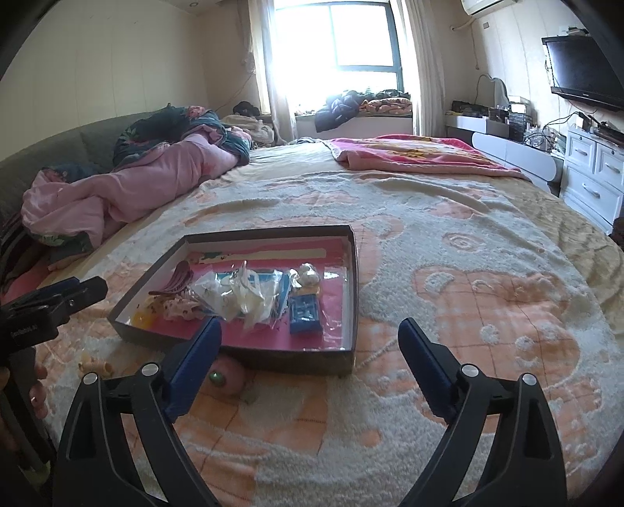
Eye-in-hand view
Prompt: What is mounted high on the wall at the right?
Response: A flat-screen TV

Prompt: Can you tell how far point (279, 82) is from the camera, in m? Leave out the unit.
Response: 2.10

Prompt: Estimate how far from the lens point (360, 360) is. Give it in m. Leave out the unit.
Response: 0.20

Prompt: Need the farther of point (449, 162) and the blue packet located at (306, 312) from the camera.
Response: point (449, 162)

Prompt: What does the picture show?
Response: A bedroom seen from a gripper's camera, with an open box of small items on a bed with a patterned cover, and a bright window behind.

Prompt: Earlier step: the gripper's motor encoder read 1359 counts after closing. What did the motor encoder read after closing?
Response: 1359 counts

